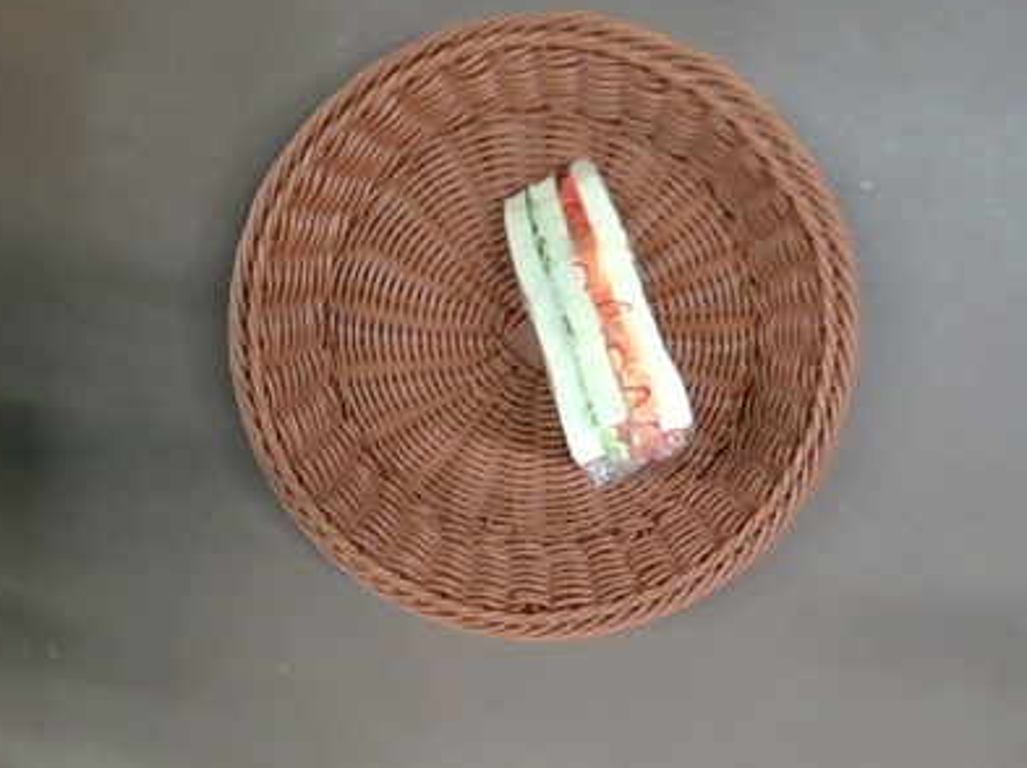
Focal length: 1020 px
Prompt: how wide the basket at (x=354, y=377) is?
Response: 29.3 centimeters.

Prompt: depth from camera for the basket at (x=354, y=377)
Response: 52.5 centimeters.

